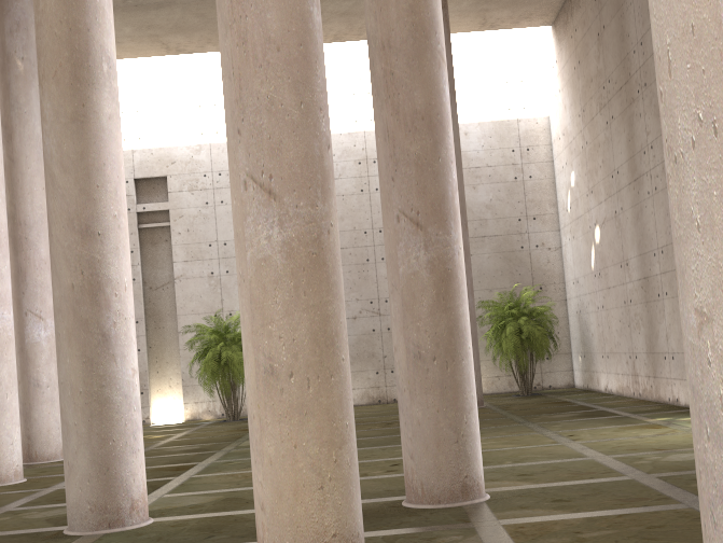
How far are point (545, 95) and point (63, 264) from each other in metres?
21.8

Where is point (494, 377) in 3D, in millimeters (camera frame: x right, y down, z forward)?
(3958, 3170, 28331)

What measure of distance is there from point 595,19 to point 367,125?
847 centimetres

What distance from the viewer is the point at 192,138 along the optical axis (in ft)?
95.4

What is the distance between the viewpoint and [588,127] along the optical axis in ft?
79.1

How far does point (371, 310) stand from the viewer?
2855 cm

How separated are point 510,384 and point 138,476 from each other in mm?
19780

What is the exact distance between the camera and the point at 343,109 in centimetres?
2909

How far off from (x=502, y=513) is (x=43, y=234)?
1299cm

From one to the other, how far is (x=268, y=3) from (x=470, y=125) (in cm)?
2238

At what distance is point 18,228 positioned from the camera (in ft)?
61.0

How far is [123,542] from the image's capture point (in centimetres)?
882

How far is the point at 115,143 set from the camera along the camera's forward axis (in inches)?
395

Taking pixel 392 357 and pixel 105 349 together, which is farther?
pixel 392 357

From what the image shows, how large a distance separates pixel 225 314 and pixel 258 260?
21.9m

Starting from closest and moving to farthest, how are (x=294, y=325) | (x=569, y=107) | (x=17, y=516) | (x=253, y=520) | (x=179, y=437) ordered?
(x=294, y=325) → (x=253, y=520) → (x=17, y=516) → (x=179, y=437) → (x=569, y=107)

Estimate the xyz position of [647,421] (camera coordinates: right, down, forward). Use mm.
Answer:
(4801, 2527, 15847)

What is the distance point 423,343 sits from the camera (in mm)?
9306

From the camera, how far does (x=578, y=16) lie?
24352mm

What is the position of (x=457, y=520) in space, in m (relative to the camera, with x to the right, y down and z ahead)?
(0.85, 2.21, 8.37)

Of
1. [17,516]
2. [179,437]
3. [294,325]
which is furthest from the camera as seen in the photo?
[179,437]

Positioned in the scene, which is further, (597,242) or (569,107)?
(569,107)

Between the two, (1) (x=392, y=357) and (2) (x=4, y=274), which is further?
(1) (x=392, y=357)
